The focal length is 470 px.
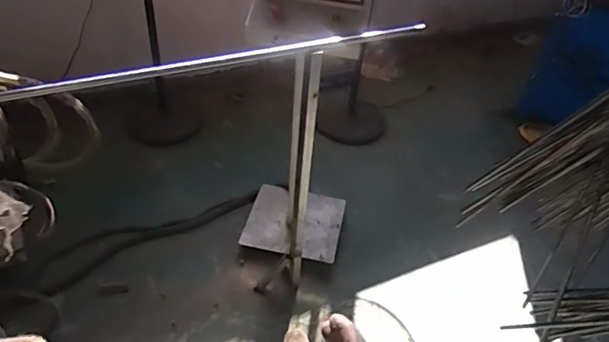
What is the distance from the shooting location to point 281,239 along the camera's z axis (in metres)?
1.929

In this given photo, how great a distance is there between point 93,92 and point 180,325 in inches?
62.13

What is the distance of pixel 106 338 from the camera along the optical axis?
5.367ft

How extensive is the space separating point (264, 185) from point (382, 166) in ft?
2.105

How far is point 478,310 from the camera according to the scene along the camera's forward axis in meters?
1.802

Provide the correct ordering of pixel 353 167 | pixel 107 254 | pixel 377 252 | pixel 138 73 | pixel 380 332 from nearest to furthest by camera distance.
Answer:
pixel 138 73 < pixel 380 332 < pixel 107 254 < pixel 377 252 < pixel 353 167

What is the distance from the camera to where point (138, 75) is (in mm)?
1027

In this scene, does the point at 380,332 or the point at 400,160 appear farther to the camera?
the point at 400,160

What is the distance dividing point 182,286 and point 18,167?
72.6 cm

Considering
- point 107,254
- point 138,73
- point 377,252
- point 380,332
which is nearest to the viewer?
point 138,73

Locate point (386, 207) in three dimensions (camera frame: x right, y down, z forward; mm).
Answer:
(390, 173, 2245)

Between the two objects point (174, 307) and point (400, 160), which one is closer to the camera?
point (174, 307)

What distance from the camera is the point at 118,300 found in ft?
5.836

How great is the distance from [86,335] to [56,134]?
2.313 feet

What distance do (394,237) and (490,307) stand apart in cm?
49.9

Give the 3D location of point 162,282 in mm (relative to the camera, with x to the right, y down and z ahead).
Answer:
(-555, 436, 1844)

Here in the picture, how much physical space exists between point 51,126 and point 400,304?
55.66 inches

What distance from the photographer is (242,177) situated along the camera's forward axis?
223.6cm

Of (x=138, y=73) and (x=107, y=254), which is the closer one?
(x=138, y=73)

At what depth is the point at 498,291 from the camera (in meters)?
1.854

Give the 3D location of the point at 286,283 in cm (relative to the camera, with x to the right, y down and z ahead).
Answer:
(-6.9, 42.1, 175.8)

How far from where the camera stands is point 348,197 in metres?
2.281

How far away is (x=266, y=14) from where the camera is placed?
143.0 centimetres
